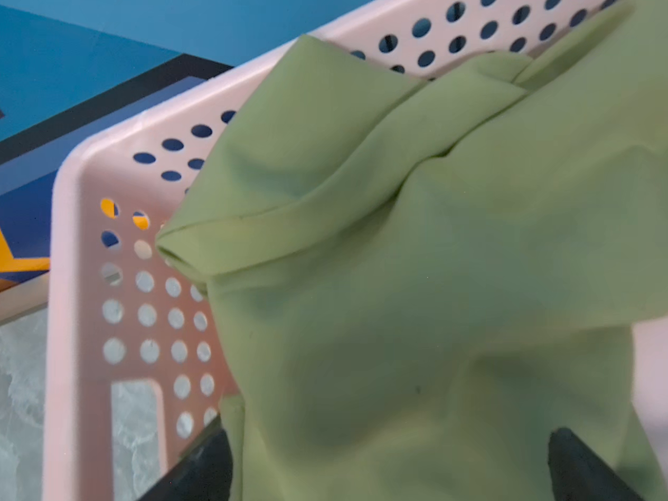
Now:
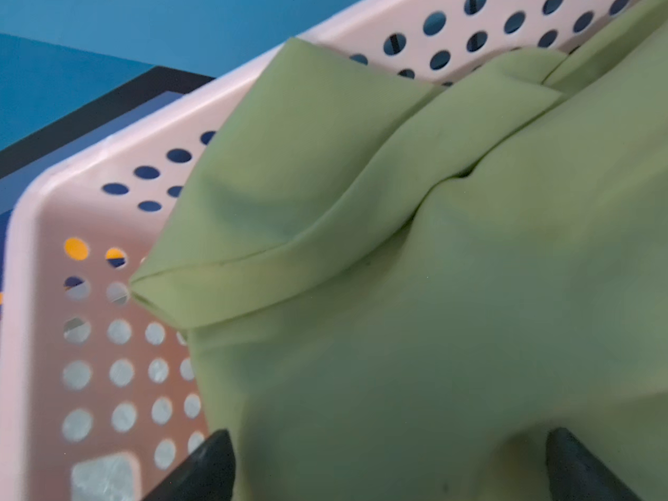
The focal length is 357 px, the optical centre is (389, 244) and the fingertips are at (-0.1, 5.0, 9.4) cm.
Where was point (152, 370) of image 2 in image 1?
[171, 317]
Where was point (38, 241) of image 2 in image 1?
[80, 198]
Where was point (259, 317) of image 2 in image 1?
[269, 267]
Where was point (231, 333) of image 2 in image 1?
[245, 279]
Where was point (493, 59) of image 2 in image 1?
[471, 60]
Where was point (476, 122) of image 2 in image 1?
[454, 111]
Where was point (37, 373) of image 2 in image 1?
[82, 304]
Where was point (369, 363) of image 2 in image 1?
[361, 302]
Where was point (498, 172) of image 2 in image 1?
[471, 154]
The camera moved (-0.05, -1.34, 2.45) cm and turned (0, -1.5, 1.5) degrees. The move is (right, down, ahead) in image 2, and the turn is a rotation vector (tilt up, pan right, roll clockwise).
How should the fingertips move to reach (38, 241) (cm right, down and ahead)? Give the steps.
Match in image 1: (80, 198)
Lens distortion: small
With the camera's turn undone = (80, 198) rotated by (0, 1.5, -1.5) degrees = (95, 207)
Shift in x = 95 - 38 = 57 px
Pixels from centre = 95 - 389 = -294 px
Depth = (focal length · move right - pixels from centre · move ahead) / shift = (357 · (-0.05) - (-294) · 2.45) / 57 = (-17.85 - (-720.3)) / 57 = 702.45 / 57 = 12.3 cm
Right of the camera = (x - centre x) · depth / focal length = (38 - 389) · 12.3 / 357 = -12.1 cm
Down from the camera = (y - centre y) · depth / focal length = (241 - 244) · 12.3 / 357 = -0.1 cm
Offset = (right, down, depth) - fingertips = (-12.1, -0.1, 12.3) - (-0.1, 5.0, 9.4) = (-12.0, -5.1, 2.9) cm
Between the fingers? no
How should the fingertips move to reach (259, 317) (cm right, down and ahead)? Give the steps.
Match in image 1: (269, 267)
Lens distortion: small
With the camera's turn undone = (269, 267) rotated by (0, 1.5, -1.5) degrees = (280, 270)
Shift in y = 270 - 317 = -47 px
Pixels from centre = 270 - 244 = 26 px
Depth = (focal length · move down - pixels from centre · move ahead) / shift = (357 · (-1.34) - 26 · 2.45) / (-47) = (-478.38 - 63.7) / (-47) = -542.08 / (-47) = 11.5 cm
Right of the camera ≈ -4.2 cm
Down from the camera ≈ 2.2 cm
Offset = (right, down, depth) - fingertips = (-4.2, 2.2, 11.5) - (-0.1, 5.0, 9.4) = (-4.1, -2.8, 2.1) cm
Between the fingers? no
